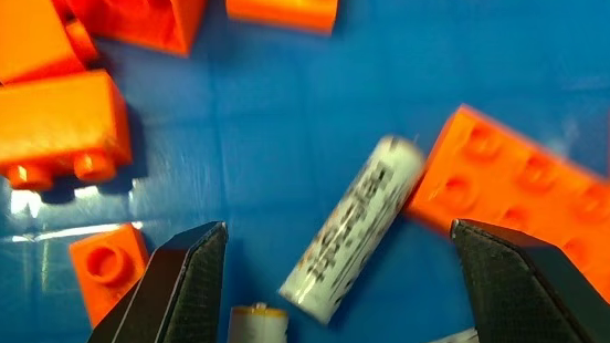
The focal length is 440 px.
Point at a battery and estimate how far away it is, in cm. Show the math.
Pixel: (326, 272)
Endpoints: (302, 308), (413, 144)
Size in the image = sqrt((413 - 302)^2 + (308 - 144)^2) = 198 px
Real size: about 4.9 cm
Depth = focal length * real size / size in the image = 440 * 4.9 / 198 = 10.9 cm
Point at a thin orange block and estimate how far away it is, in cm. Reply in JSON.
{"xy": [29, 45], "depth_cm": 10.3}
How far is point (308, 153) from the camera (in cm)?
11.8
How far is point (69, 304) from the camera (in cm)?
10.5
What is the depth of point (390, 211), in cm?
10.7
